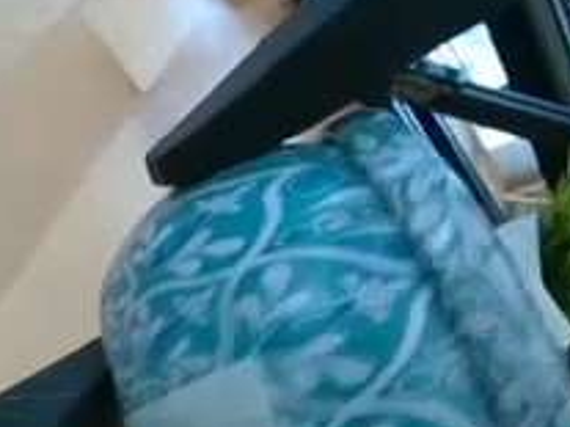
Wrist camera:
Q: How far does the point at (381,147) lie from the point of view of this shot in cm? Roughly is fine. Spell it out.
A: ten centimetres
Q: The point at (422,180) and the point at (130,128): distance in cm? Roughly is fine. Spell it out.
A: twenty-nine centimetres
Q: Nearer to camera: the point at (177,12), or the point at (279,119)?
A: the point at (279,119)
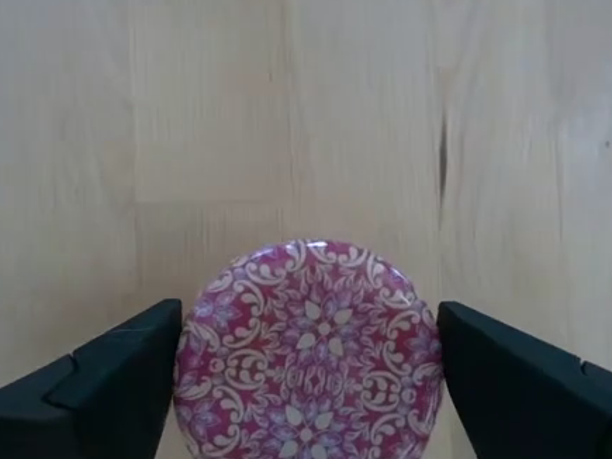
Q: How far does the point at (208,417) lie from the point of view of this shot in cm? Roughly is fine. Spell it out.
A: nine centimetres
Q: The point at (308,231) and the point at (531,10): distance in cm? Roughly is fine. Spell it out.
A: eleven centimetres
Q: Nearer to camera: the point at (531,10), or the point at (450,331)?
A: the point at (450,331)
